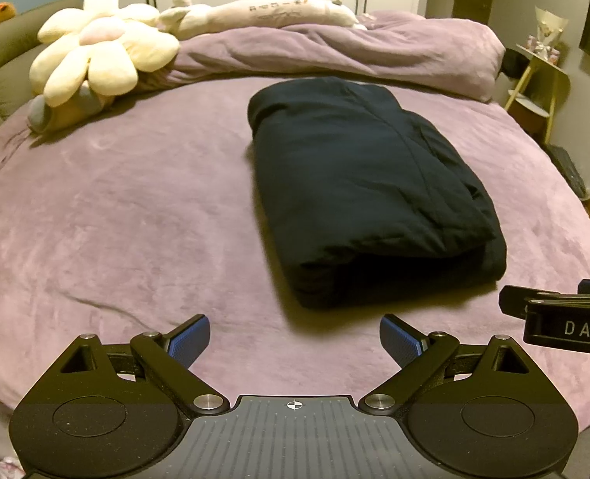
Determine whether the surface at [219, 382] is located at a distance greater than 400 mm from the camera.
nope
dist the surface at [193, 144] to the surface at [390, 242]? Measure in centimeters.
Somewhere around 41.7 cm.
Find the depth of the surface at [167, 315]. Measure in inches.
11.2 in, roughly.
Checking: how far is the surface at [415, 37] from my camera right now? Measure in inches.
Looks like 25.7 in.
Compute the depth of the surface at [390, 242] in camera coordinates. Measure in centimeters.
Depth: 22.6 cm.
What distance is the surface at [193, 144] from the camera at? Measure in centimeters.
49.8 cm, roughly.
